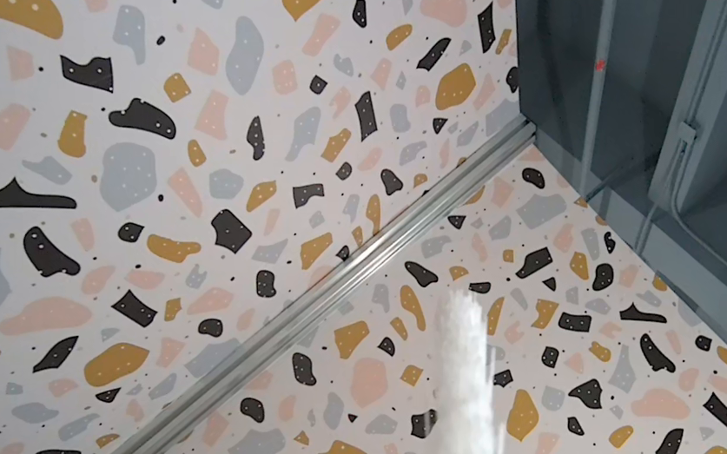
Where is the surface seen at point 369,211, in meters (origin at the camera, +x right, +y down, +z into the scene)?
(0.012, -0.012, 0.772)

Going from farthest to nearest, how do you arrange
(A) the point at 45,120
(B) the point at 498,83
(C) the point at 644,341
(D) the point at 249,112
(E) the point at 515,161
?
(E) the point at 515,161 > (B) the point at 498,83 > (C) the point at 644,341 > (D) the point at 249,112 > (A) the point at 45,120

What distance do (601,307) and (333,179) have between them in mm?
370

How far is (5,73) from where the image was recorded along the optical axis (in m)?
0.474

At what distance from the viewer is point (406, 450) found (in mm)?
684

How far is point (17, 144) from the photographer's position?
19.77 inches

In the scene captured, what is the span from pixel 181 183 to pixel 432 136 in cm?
31.4

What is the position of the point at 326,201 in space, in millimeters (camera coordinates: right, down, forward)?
(-38, -20, 717)

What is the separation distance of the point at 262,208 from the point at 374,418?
10.52 inches

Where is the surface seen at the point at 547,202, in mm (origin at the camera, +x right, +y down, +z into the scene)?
(263, -29, 827)

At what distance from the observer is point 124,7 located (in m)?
0.494

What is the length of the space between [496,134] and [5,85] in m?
0.567

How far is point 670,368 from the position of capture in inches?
26.35

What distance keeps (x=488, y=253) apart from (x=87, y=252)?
0.472m

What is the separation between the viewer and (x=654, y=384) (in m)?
0.663

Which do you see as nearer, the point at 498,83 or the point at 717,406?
the point at 717,406

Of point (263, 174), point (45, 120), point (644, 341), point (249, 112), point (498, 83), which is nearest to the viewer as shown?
point (45, 120)

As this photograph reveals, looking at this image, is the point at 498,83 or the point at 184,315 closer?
the point at 184,315

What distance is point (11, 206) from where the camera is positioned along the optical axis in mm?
522

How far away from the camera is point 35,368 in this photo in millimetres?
617

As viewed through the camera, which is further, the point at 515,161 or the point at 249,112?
the point at 515,161

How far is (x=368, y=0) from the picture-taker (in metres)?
0.614

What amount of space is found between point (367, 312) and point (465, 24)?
1.125 feet
